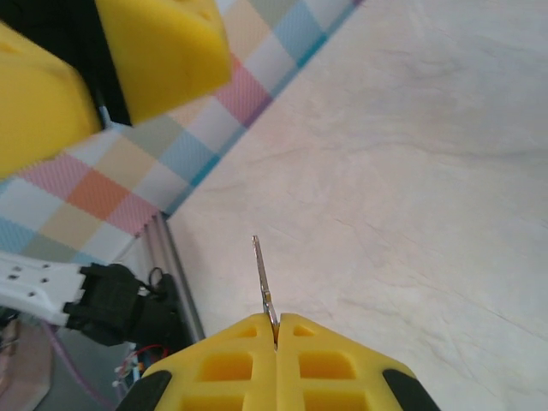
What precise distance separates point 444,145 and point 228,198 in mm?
347

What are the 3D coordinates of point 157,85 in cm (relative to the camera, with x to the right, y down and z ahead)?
(-4.0, -4.3, 11.9)

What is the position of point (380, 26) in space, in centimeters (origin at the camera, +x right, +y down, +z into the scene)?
(18.6, -30.3, 56.1)

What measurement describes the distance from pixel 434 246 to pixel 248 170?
0.351 meters

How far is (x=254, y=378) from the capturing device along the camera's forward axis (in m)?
0.062

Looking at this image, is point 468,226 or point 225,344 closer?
point 225,344

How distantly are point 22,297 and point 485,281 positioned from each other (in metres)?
0.458

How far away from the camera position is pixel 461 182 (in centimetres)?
32.6

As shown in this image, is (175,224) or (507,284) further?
(175,224)

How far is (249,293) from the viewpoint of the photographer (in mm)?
431

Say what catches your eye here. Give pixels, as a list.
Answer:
- key (263, 287)

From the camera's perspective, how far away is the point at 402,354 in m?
0.280

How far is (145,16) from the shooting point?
4.14 inches

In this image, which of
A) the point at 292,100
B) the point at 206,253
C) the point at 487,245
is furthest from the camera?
the point at 292,100

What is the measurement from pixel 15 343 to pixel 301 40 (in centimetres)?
86.7

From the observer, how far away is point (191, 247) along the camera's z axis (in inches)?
22.74

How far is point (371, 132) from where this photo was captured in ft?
1.455

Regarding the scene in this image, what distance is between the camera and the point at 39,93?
0.202ft
